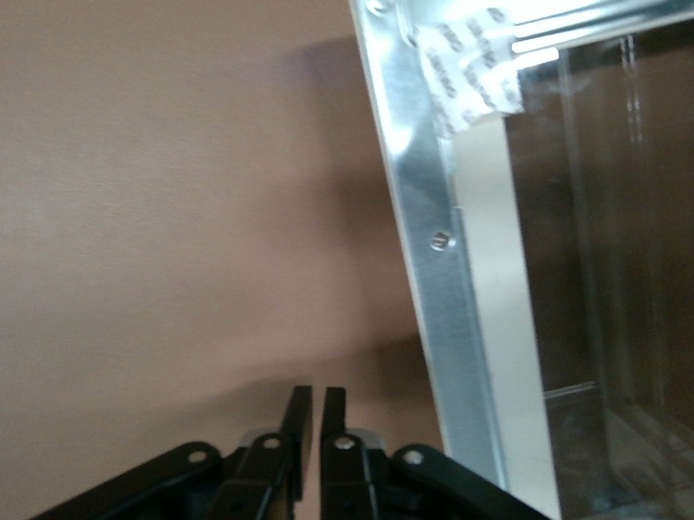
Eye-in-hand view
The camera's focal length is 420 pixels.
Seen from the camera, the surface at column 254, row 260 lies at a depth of 175 mm.
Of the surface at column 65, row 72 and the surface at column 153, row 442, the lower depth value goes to the surface at column 65, row 72.
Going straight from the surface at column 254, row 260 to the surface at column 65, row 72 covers 100 mm.
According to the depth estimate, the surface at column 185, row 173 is 167 mm from the camera.
